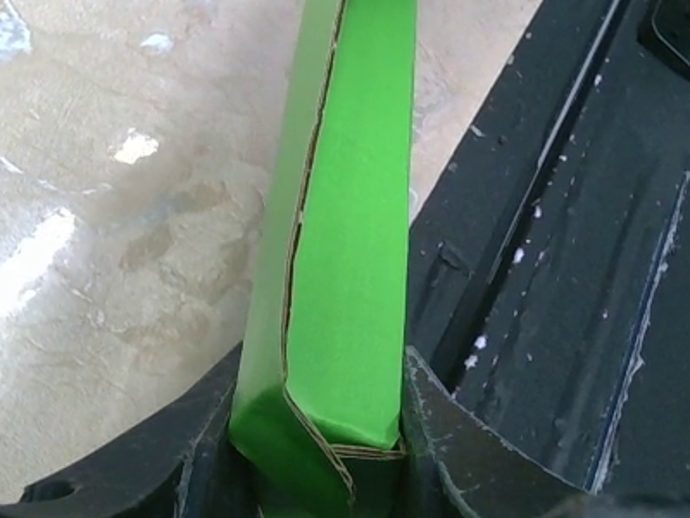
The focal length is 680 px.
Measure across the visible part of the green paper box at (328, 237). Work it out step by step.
Physical size: about 2.6 cm
Opposite edges: (262, 235), (405, 240)
Size in the image = sqrt((405 - 262)^2 + (240 - 235)^2) = 143 px
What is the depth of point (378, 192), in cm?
12.7
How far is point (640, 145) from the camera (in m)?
0.31
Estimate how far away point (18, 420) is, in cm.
17.1
